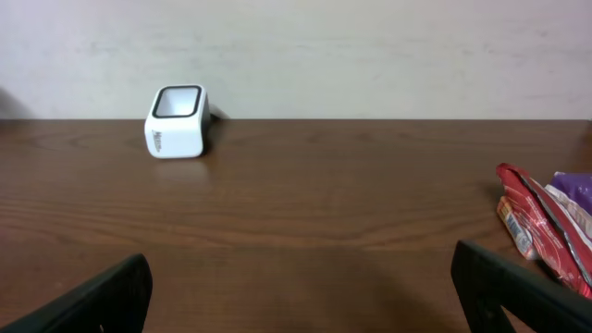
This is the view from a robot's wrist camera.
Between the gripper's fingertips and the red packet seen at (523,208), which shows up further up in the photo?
The red packet seen at (523,208) is further up in the photo.
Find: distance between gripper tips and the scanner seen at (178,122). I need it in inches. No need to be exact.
It's 16 inches.
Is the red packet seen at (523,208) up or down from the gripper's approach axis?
Go down.
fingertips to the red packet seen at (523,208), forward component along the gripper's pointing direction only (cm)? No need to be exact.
19 centimeters forward.
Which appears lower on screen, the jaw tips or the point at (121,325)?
In the photo, the point at (121,325) appears lower than the jaw tips.
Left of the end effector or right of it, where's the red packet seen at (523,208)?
The answer is right.
